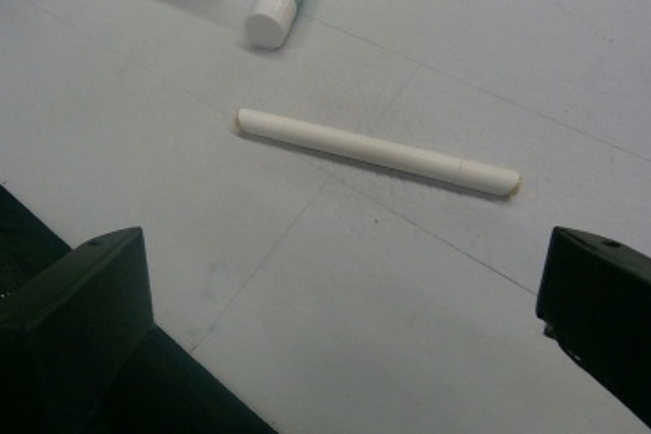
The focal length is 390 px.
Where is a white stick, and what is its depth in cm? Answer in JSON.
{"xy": [492, 179], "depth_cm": 18.6}
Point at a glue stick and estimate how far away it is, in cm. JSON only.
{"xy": [263, 22], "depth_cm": 23.2}
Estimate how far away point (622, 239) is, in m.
0.178
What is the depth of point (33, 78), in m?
0.262
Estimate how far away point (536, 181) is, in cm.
19.4
